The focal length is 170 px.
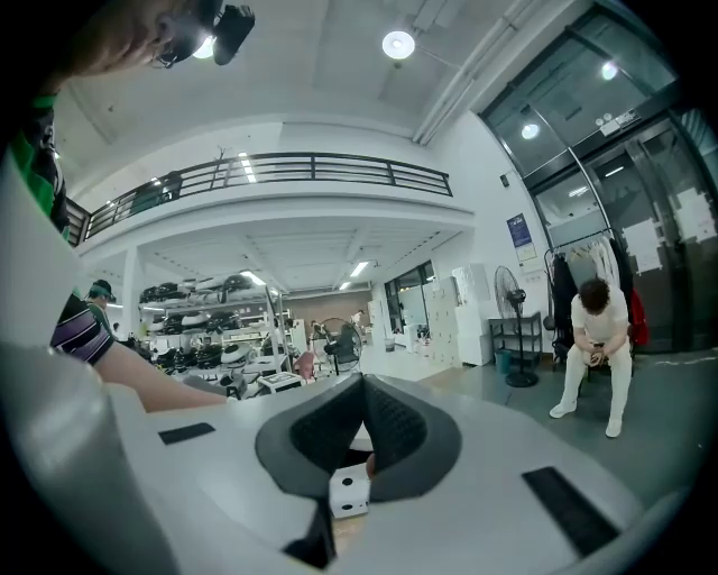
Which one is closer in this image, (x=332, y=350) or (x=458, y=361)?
(x=332, y=350)

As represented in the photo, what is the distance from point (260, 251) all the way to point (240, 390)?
2.622 m

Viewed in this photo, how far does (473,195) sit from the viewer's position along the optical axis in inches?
104.50

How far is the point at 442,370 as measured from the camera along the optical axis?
3098mm

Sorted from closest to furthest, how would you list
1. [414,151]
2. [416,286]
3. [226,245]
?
1. [226,245]
2. [414,151]
3. [416,286]

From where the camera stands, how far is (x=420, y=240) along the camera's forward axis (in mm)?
3993

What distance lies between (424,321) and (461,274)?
263.2cm

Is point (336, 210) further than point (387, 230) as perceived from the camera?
No

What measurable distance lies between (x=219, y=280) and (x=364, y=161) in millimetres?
2955

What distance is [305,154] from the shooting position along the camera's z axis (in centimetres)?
225.6

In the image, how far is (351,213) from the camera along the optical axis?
6.830 ft

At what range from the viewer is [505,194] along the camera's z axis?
207.5 centimetres

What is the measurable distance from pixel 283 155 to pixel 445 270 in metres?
3.954

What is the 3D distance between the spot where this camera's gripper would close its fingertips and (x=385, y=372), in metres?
4.228

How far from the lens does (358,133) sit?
9.382 ft

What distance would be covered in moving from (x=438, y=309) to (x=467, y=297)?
0.787 metres

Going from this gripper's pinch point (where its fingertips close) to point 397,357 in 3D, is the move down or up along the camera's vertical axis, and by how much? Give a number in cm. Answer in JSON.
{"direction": "down", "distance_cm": 194.2}

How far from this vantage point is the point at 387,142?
9.883 feet

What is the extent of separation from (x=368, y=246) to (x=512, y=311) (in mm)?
3070

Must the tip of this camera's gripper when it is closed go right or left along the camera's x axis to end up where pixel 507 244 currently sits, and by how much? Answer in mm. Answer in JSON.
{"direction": "right", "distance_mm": 2375}

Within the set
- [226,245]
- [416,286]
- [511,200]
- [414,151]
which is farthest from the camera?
[416,286]

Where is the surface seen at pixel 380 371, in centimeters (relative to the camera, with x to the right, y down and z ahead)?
(45.2, 200.4, 399.1)

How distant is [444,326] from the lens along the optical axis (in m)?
3.296

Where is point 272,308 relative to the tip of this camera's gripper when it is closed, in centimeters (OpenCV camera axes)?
(-100.8, 14.2, 165.6)

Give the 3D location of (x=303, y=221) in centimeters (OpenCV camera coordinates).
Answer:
(-75.5, -88.1, 201.0)

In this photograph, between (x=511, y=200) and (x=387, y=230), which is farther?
(x=387, y=230)

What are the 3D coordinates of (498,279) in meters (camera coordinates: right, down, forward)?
(1.754, -0.153, 1.847)
